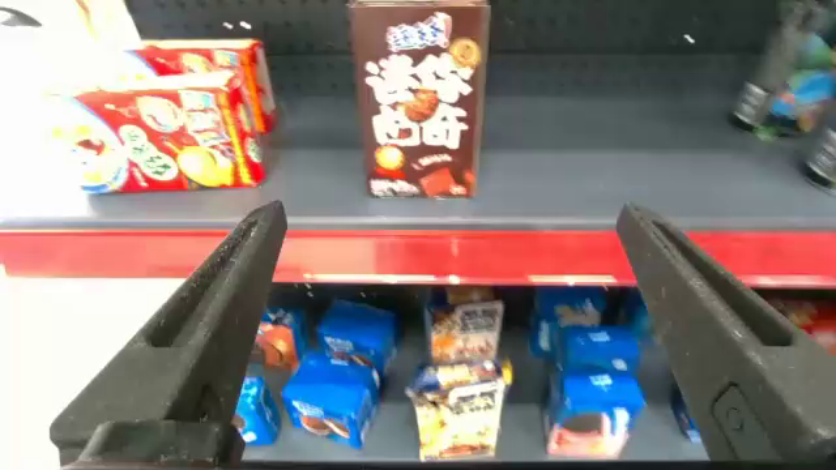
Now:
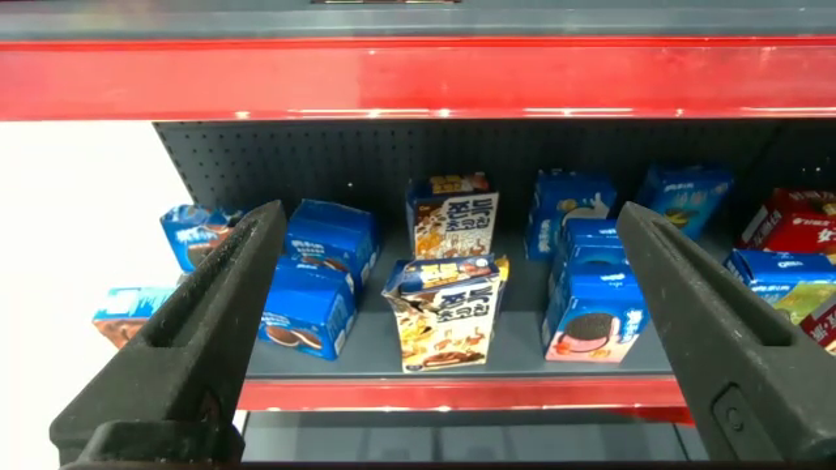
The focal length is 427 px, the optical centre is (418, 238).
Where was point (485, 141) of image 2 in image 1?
hidden
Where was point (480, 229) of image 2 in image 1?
[488, 332]
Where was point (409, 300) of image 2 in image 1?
[429, 400]
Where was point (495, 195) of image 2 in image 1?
[500, 305]
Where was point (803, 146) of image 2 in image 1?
hidden
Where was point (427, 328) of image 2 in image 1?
[444, 423]
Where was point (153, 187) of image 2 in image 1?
hidden
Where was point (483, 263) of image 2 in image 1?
[491, 367]
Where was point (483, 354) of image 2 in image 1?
[492, 447]
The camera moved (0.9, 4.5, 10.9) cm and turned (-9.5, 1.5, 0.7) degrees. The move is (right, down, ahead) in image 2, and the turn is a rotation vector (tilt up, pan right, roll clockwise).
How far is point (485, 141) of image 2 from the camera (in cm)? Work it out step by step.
In image 1: hidden, so can't triangulate
Depth ≈ 59.8 cm
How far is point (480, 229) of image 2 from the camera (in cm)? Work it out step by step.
In image 1: (488, 332)
Lens distortion: small
Corrected for the turn = (488, 332) rotated by (9.5, -1.5, -0.7) degrees = (476, 259)
Disparity in y = 259 − 229 = 30 px
Pixels from centre = 259 − 238 = 21 px
Depth = (focal length × move down − pixels from centre × move ahead) / disparity = (427 × 4.5 − 21 × 10.9) / 30 = (1921.5 − 228.9) / 30 = 1692.6 / 30 = 56.4 cm
